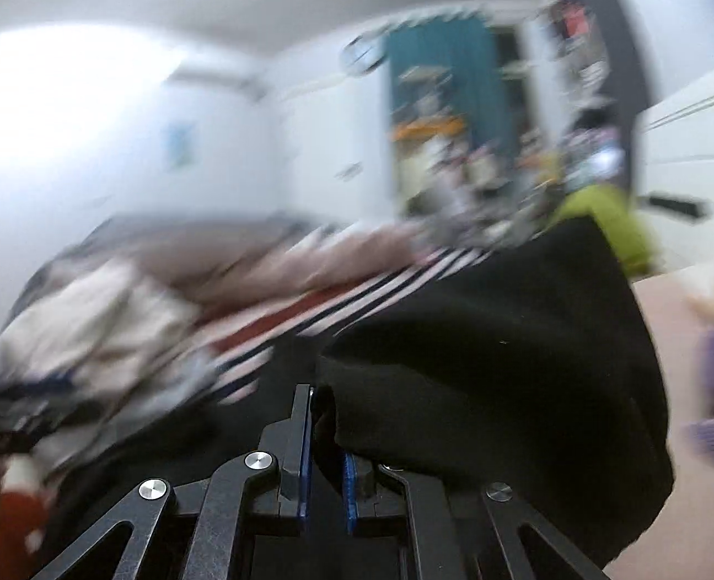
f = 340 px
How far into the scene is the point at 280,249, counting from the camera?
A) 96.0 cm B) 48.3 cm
A
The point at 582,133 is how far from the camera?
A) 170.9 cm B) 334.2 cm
A
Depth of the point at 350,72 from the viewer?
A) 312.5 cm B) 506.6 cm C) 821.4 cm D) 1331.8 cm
A
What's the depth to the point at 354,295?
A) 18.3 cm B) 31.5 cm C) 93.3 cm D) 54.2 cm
C
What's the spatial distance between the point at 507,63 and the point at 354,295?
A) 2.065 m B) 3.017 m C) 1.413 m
B
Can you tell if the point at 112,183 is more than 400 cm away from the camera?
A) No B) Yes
A
